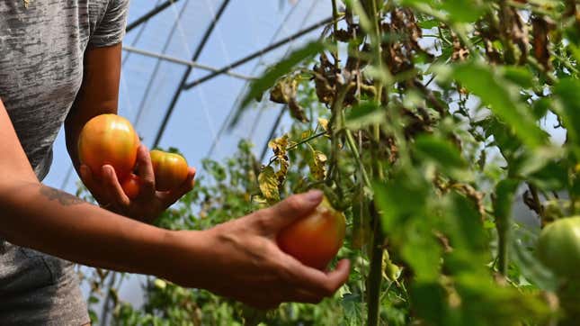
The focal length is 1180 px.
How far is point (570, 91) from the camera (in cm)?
100.0
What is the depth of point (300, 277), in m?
1.172
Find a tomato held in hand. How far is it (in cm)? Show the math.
Pixel: (315, 236)
Edge pixels: (289, 254), (343, 215)
Size in the image = sqrt((343 - 289)^2 + (254 - 215)^2) = 67 px
Actual size ≈ 6.8 cm
Depth = focal length * actual size / size in the image = 1180 * 6.8 / 67 = 119.8 cm
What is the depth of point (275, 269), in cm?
117.6
